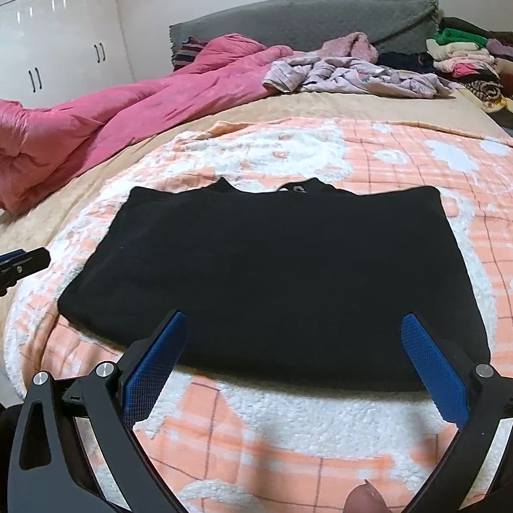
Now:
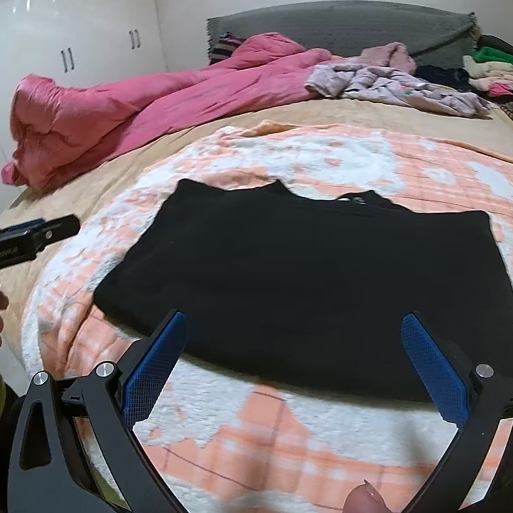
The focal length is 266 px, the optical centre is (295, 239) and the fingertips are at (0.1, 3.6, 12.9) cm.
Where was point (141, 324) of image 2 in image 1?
[98, 326]
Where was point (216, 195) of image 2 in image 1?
[165, 199]
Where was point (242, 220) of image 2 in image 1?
[185, 220]
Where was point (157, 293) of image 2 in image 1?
[110, 297]
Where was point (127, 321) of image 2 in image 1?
[86, 325]
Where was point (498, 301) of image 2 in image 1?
[453, 278]
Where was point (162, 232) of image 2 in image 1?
[116, 240]
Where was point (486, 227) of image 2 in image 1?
[436, 202]
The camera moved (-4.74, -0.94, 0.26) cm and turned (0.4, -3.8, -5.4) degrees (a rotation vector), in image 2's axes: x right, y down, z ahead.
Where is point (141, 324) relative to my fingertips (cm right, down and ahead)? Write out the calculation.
Same point in image 1: (98, 326)
Lens distortion: too large to triangulate
Estimated depth ≈ 21.2 cm
Right of the camera ≈ -14.5 cm
Down from the camera ≈ 8.0 cm
From the fingertips = (right, down, depth) − fingertips = (-14.5, 8.0, 21.2) − (0.1, 3.6, 12.9) = (-14.6, 4.4, 8.3) cm
Between the fingers? no
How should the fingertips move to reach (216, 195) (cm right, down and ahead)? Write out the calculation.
Same point in image 1: (165, 199)
Lens distortion: too large to triangulate
Estimated depth ≈ 34.2 cm
Right of the camera ≈ -10.5 cm
Down from the camera ≈ -5.9 cm
From the fingertips = (right, down, depth) − fingertips = (-10.5, -5.9, 34.2) − (0.1, 3.6, 12.9) = (-10.6, -9.5, 21.3) cm
Between the fingers? no
